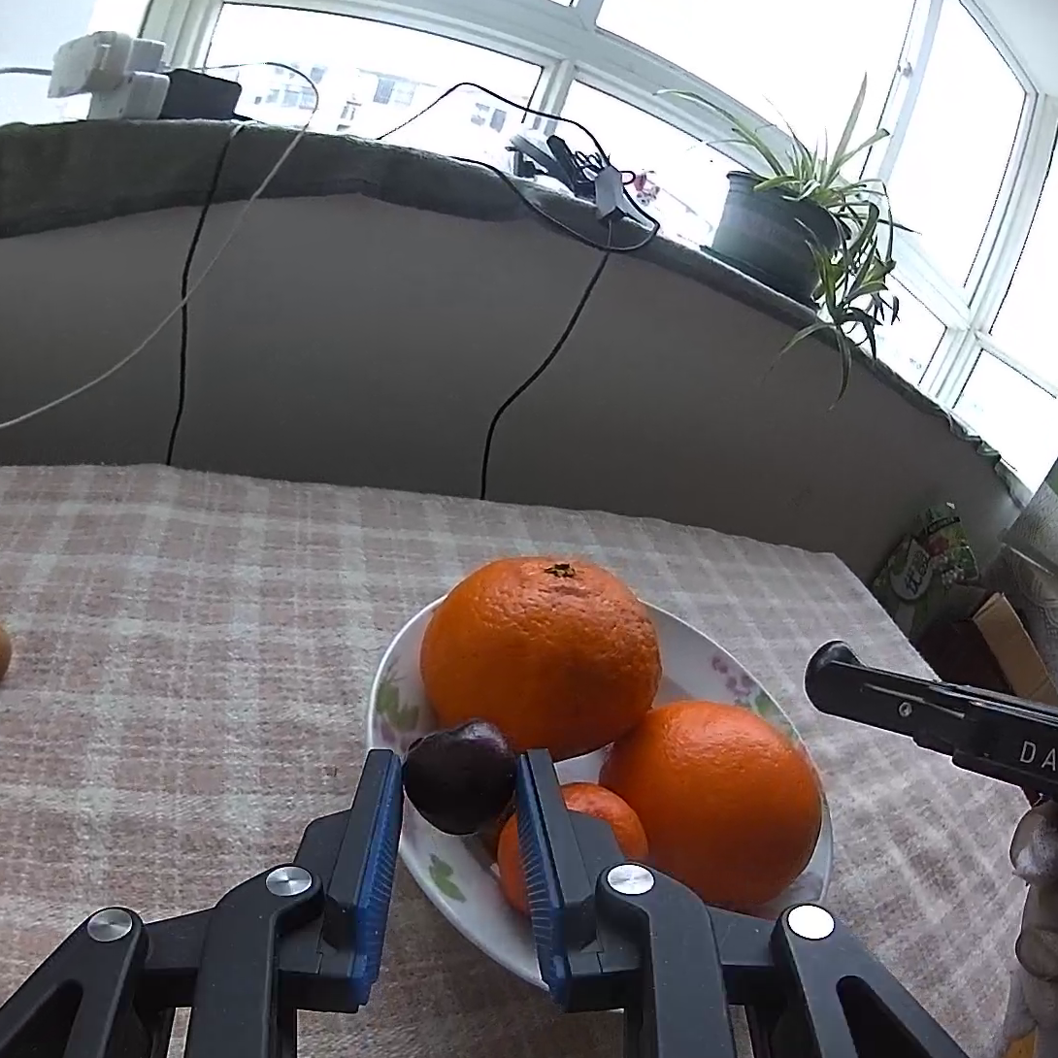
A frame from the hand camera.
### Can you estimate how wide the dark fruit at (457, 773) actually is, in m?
Best guess: 0.023 m.

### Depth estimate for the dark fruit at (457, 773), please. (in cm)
Looks like 11.3 cm.

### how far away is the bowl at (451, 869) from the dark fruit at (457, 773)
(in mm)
Approximately 52 mm.

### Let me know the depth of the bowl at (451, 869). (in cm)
It's roughly 14.9 cm from the lens.

